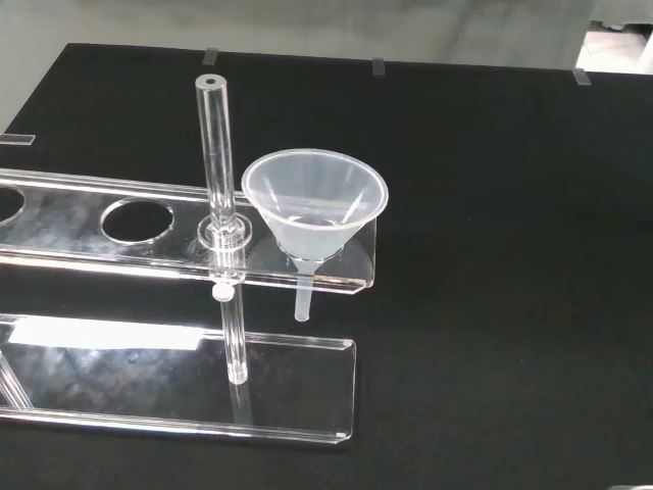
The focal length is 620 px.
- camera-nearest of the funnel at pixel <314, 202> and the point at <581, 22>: The funnel at pixel <314, 202>.
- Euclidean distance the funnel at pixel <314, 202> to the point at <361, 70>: 55.9 centimeters.
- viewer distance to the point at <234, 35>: 122.8 centimeters.
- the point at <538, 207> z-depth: 71.6 centimeters.
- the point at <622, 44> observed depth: 255.3 centimeters.
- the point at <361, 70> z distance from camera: 91.5 centimeters.
